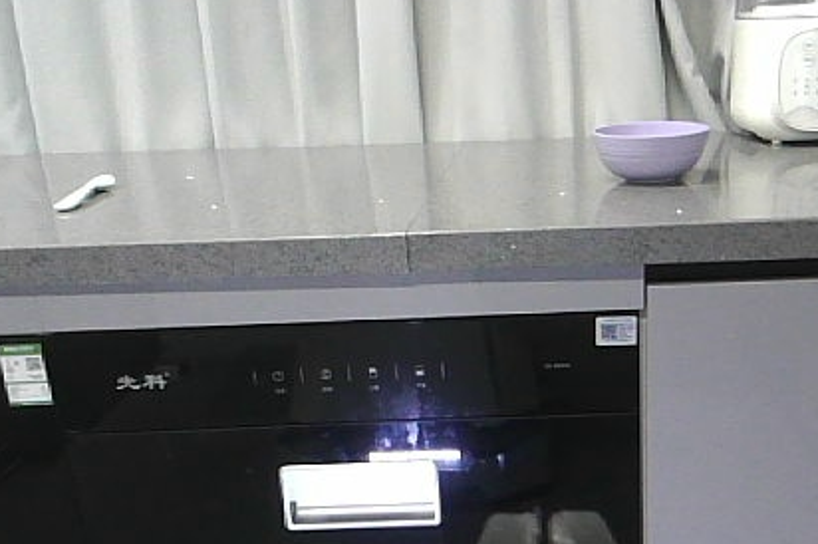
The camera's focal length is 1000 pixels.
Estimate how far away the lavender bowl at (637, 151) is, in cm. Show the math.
Real size ~ 11.5 cm
Opposite edges: (598, 151), (701, 151)
Size in the image = 701 - 598 = 103 px
Distance = focal length * real size / size in the image = 1000 * 11.5 / 103 = 111.7 cm
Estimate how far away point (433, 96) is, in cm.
154.6
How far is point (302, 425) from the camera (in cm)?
102.5
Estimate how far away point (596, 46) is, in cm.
152.1
